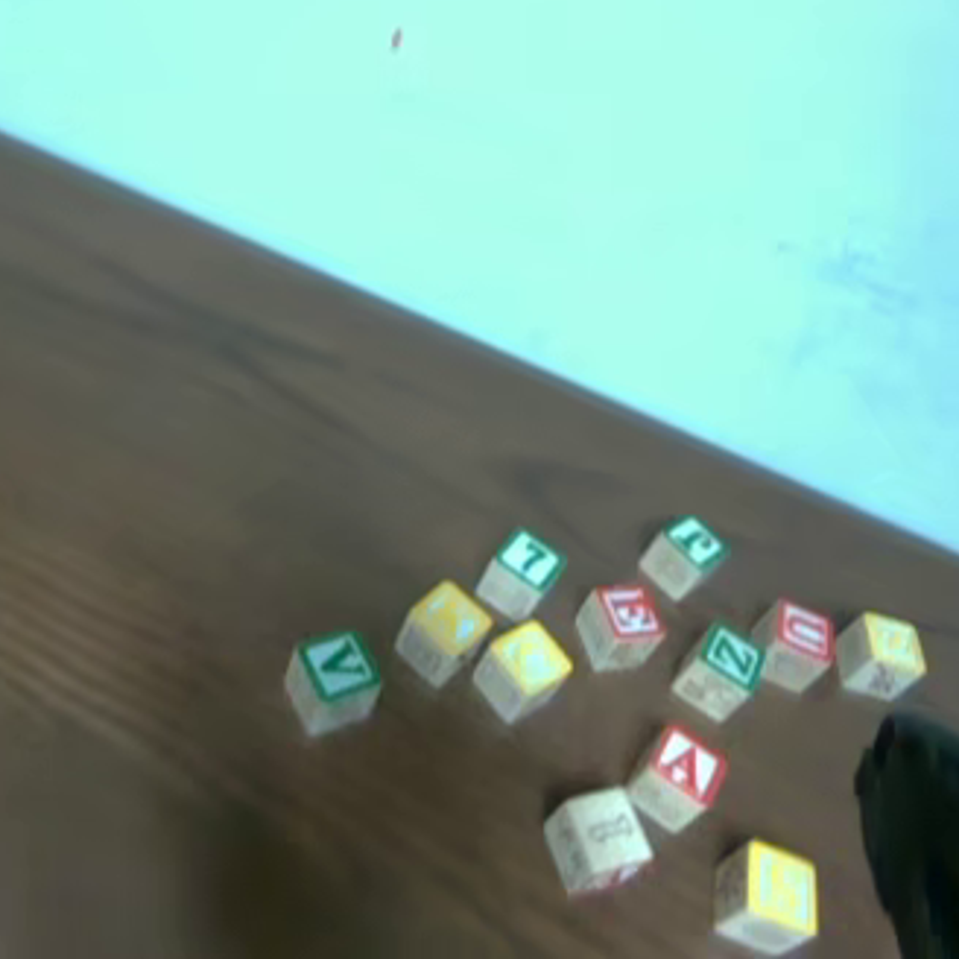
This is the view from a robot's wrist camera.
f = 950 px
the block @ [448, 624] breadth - 4.1 cm.
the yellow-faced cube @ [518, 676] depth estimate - 42.6 cm.
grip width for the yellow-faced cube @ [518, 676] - 4.1 cm.
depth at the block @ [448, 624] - 43.7 cm.
